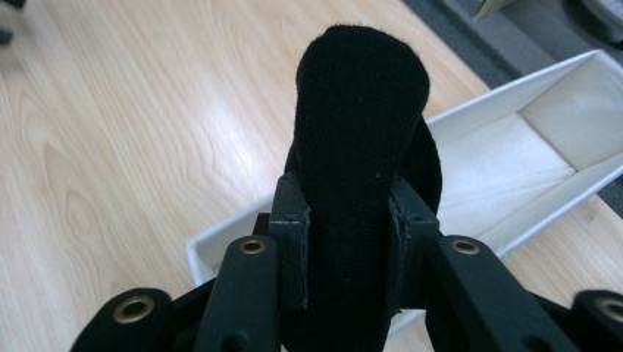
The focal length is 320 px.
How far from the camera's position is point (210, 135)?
32.7 cm

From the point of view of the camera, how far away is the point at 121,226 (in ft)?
0.91

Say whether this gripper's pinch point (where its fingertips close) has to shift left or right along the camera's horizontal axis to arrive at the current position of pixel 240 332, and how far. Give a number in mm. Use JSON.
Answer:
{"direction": "left", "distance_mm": 20}

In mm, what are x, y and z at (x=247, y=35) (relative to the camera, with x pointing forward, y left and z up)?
(390, 78, 171)

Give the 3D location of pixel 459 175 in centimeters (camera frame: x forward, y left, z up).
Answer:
(34.1, -15.9, 0.0)

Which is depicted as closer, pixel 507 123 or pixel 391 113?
pixel 391 113

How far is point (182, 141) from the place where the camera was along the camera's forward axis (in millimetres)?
320

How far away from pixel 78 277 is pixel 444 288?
29.7 centimetres

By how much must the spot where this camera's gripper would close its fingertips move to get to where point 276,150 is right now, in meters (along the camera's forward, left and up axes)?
(0.217, 0.044, 0.033)

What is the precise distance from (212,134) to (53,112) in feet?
0.52

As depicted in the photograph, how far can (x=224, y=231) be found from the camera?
0.636ft

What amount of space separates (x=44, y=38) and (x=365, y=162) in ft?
1.43

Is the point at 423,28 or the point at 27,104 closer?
the point at 27,104

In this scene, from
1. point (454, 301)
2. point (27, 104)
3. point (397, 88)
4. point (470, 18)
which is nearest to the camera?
point (454, 301)

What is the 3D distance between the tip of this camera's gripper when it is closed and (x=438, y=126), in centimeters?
19.7

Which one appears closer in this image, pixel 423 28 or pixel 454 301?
pixel 454 301

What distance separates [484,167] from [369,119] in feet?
1.05

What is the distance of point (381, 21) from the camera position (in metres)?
0.43

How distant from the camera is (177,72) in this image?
13.94 inches

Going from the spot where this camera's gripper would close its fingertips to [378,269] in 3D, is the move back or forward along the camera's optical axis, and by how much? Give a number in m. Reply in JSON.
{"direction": "back", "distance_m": 0.027}

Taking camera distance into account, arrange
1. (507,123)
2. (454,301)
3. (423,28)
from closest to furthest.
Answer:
(454,301), (507,123), (423,28)

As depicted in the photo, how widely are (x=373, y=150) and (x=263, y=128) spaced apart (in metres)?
0.27

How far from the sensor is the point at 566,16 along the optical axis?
1.52m

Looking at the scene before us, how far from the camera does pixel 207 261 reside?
0.717ft

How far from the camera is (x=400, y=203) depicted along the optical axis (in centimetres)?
8.4

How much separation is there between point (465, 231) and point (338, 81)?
0.941 ft

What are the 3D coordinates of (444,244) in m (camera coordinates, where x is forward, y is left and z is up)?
(0.071, -0.030, -0.015)
